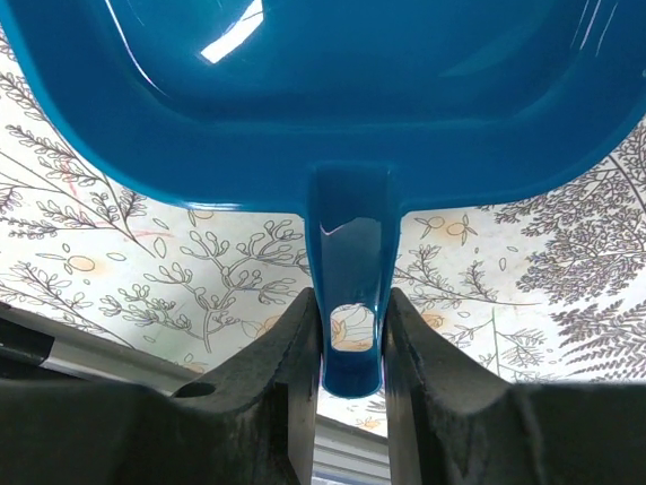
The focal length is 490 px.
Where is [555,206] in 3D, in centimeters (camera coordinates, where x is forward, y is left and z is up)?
(16.8, -8.3, 1.3)

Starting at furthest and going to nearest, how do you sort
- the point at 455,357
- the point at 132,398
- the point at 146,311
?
1. the point at 146,311
2. the point at 455,357
3. the point at 132,398

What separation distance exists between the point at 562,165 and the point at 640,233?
0.375ft

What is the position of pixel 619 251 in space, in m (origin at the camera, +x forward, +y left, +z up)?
(0.191, -0.121, -0.004)

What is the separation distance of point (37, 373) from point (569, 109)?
0.25 meters

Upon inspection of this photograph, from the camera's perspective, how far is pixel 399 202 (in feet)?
0.34

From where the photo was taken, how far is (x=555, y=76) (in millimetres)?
106

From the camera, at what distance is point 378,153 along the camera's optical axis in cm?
11.0

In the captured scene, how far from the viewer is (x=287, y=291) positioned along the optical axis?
0.665 ft

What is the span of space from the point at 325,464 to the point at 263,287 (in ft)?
0.84

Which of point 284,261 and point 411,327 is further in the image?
point 284,261

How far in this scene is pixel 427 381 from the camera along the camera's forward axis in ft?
0.25

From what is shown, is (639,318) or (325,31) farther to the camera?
(639,318)

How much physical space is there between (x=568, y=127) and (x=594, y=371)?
0.24 meters

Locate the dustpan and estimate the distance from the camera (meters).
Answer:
(346, 75), 0.113 meters

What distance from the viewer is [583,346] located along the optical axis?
25.5cm

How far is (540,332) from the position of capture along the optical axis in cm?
24.1

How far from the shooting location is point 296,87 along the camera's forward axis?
0.12 m
